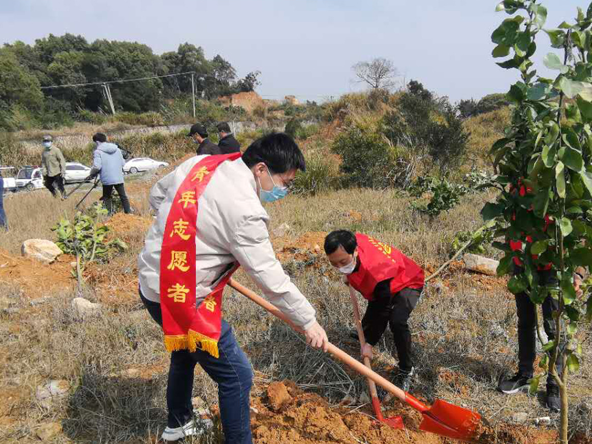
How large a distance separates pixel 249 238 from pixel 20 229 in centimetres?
673

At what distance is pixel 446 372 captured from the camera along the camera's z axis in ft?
10.5

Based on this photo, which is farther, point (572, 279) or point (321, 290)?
point (321, 290)

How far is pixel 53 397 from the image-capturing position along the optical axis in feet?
10.3

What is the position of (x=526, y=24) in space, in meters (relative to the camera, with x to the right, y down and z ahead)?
(0.86, -0.74, 1.77)

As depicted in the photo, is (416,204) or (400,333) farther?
(416,204)

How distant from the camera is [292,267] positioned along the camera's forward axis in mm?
5180

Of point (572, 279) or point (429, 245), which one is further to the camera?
point (429, 245)

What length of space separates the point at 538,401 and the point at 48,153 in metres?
9.86

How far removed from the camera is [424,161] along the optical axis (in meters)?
10.8

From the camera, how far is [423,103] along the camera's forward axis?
496 inches

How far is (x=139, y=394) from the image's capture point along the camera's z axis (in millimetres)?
3104

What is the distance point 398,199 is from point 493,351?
5.36 meters

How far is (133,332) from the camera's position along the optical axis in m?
3.93

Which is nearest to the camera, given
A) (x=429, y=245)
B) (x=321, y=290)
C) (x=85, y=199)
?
(x=321, y=290)

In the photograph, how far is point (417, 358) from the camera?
3384 mm

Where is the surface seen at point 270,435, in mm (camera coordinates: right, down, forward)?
(-139, 1157, 2558)

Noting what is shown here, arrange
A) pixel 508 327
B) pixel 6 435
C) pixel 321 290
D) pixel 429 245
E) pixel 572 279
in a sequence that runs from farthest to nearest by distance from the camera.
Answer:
pixel 429 245 → pixel 321 290 → pixel 508 327 → pixel 6 435 → pixel 572 279

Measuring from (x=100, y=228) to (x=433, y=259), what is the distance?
4.24 meters

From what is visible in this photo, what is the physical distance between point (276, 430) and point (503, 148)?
1.87m

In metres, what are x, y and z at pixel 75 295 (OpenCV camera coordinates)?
(-2.26, 0.76, 4.90)

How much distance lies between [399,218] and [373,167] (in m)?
3.65

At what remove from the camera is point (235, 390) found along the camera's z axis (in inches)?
88.0
